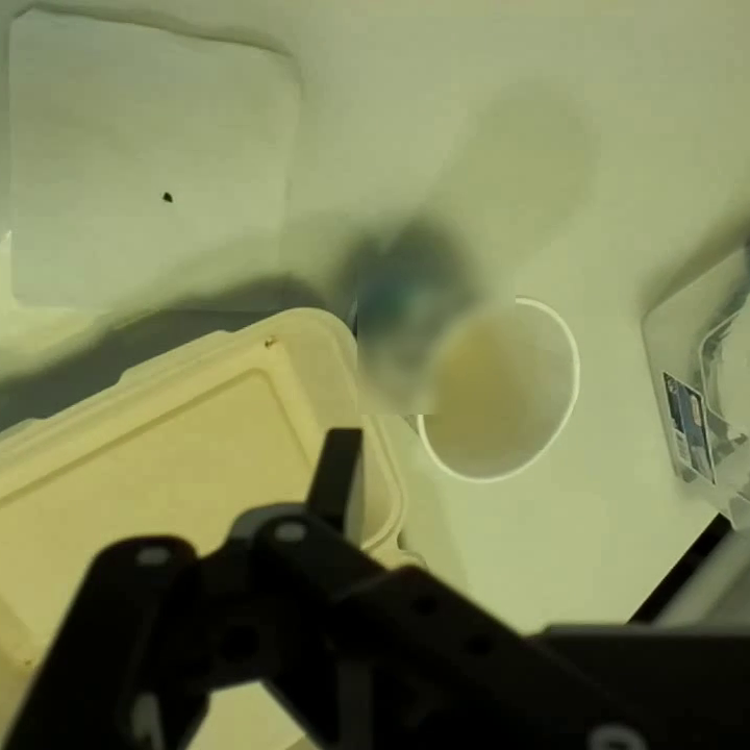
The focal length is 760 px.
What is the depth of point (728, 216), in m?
0.53
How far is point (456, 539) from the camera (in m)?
0.51
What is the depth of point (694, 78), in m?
0.48
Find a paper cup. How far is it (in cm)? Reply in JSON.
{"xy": [507, 352], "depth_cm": 38.7}
